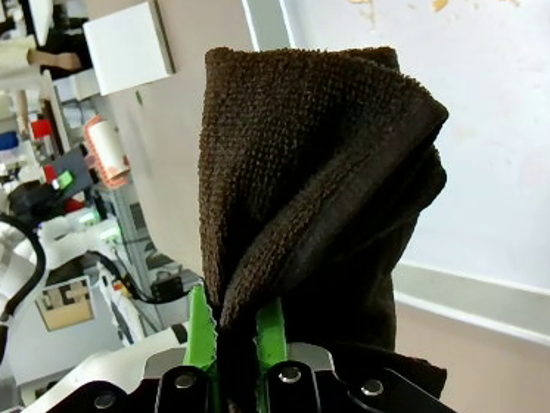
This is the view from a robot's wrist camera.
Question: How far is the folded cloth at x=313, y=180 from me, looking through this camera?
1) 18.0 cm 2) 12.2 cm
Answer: 2) 12.2 cm

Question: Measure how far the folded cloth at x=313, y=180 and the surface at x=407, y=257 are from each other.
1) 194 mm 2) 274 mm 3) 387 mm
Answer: 2) 274 mm

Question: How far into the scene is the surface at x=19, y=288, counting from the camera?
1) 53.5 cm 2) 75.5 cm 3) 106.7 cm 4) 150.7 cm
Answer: 3) 106.7 cm

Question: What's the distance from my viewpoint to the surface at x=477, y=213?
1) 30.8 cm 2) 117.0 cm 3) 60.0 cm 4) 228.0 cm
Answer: 1) 30.8 cm

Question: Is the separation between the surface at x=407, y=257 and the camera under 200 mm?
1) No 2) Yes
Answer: 1) No

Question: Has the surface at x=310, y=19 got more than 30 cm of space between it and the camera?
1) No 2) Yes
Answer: 2) Yes

